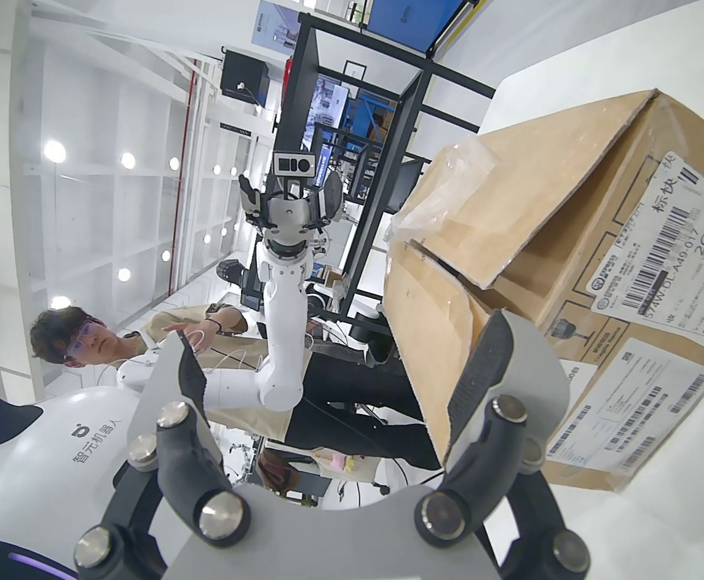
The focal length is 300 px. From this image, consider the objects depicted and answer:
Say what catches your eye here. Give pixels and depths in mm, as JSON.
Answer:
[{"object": "box", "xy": [515, 209], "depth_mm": 181}]

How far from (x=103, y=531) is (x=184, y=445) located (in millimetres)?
22

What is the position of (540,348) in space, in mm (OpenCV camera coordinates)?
(53, 17, 83)

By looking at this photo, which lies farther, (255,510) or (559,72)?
(559,72)

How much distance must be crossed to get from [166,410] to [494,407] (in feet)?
0.279

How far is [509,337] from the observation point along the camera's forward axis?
8.7cm

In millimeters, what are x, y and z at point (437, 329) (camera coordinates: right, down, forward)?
(71, 35, 251)

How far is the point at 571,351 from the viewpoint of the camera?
0.556ft

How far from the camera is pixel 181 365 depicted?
92mm

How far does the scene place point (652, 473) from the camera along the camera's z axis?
0.672 ft

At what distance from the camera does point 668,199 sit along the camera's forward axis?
13.9 cm

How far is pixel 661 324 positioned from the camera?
16.4cm

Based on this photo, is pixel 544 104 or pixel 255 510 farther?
pixel 544 104

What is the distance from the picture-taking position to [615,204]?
0.140m

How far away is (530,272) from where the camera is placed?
178mm

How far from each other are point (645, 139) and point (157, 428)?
221 mm

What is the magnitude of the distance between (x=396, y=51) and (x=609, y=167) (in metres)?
0.854

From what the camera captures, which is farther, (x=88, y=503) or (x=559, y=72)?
(x=559, y=72)
